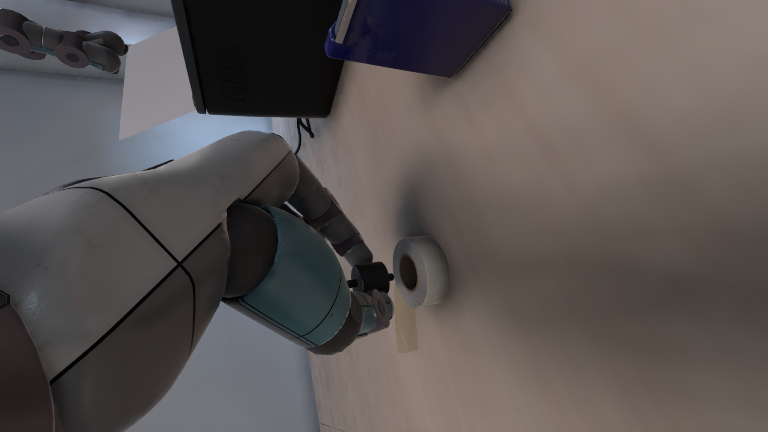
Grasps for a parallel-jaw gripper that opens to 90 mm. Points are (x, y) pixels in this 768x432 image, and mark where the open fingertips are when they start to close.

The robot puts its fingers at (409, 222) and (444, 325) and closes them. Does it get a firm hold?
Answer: Yes

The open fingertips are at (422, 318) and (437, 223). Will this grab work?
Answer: Yes

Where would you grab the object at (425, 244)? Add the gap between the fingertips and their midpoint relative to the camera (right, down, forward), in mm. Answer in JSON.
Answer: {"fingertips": [[415, 223], [435, 318]], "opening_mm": 74, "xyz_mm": [32, 42, 232]}

